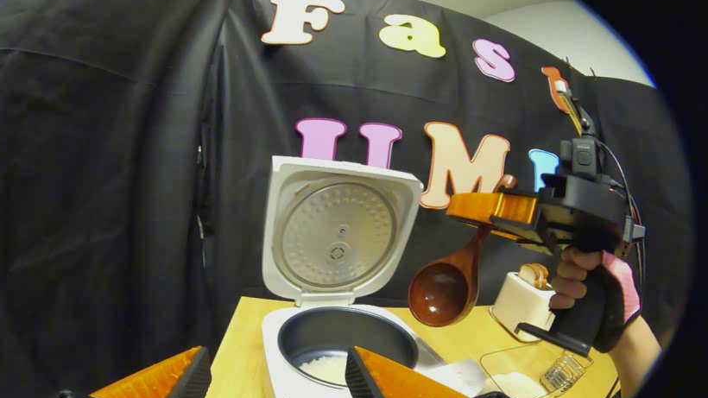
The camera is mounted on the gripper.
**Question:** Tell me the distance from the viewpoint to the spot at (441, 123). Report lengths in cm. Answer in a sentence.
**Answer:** Measured from the camera, the spot at (441, 123) is 80.3 cm away.

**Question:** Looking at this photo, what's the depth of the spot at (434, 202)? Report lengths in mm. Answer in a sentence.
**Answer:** The distance between the lens and the spot at (434, 202) is 829 mm.

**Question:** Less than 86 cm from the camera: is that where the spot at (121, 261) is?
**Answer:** yes

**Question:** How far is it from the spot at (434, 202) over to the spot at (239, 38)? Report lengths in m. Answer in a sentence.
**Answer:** The actual distance between the spot at (434, 202) and the spot at (239, 38) is close to 0.867 m.

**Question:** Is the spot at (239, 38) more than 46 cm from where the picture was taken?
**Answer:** yes

